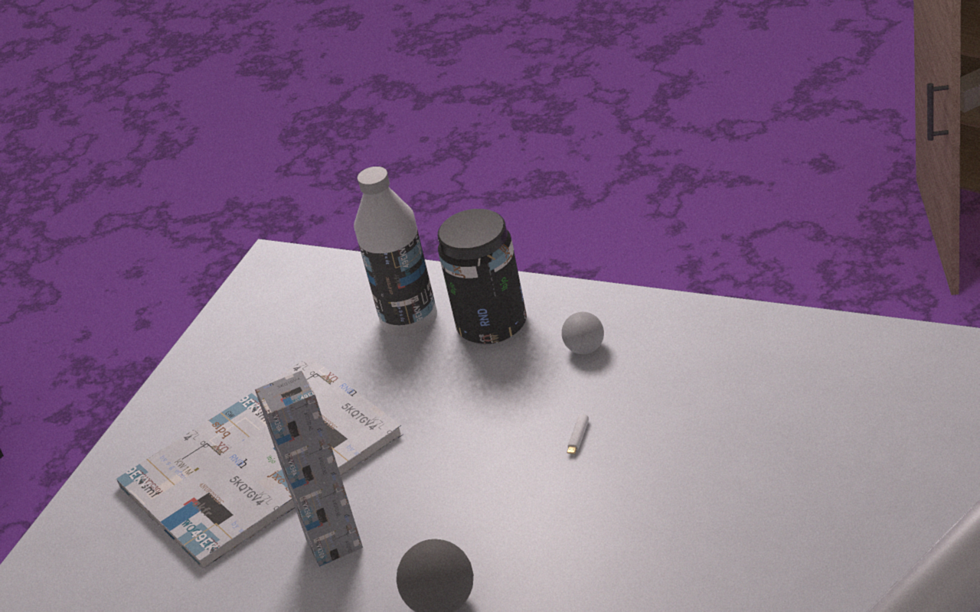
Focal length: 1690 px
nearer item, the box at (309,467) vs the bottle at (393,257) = the box
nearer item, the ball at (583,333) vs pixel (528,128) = the ball at (583,333)
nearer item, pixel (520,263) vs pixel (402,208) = pixel (402,208)
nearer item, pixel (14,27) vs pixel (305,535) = pixel (305,535)
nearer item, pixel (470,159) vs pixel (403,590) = pixel (403,590)
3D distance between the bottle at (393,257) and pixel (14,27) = 3.21 m
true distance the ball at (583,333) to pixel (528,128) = 2.14 m
